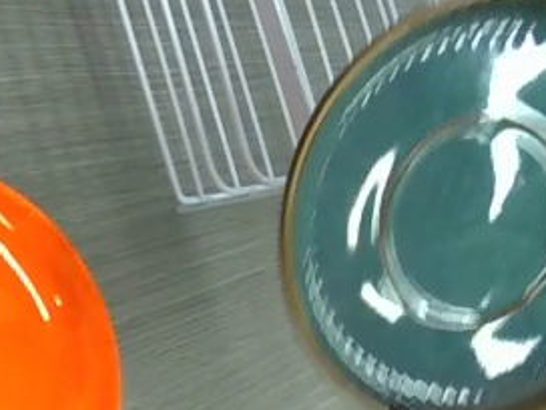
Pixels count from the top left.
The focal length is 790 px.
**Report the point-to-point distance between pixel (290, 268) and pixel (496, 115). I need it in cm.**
Looks like 8.1 cm.

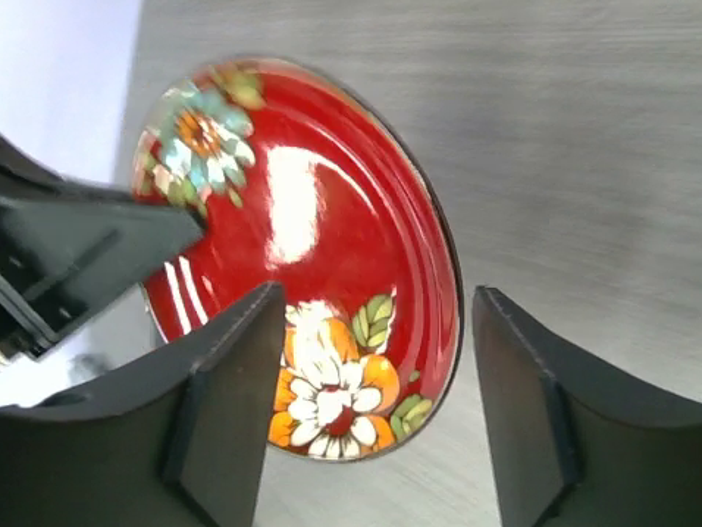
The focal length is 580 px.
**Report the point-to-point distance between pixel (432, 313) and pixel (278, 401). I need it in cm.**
Looks like 8.8 cm.

